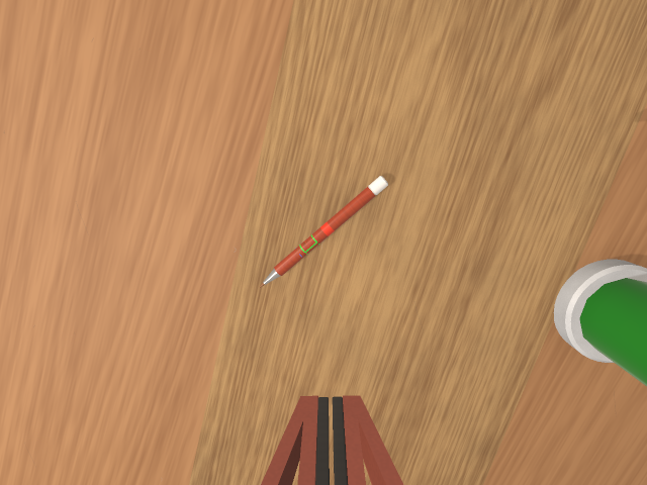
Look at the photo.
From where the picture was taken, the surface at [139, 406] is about 14.6 inches away.
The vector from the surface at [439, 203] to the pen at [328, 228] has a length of 3.8 inches.
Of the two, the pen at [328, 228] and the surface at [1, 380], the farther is the surface at [1, 380].
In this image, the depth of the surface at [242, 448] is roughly 14.9 inches.
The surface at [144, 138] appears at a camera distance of 12.4 inches.
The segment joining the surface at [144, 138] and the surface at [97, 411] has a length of 10.7 inches.
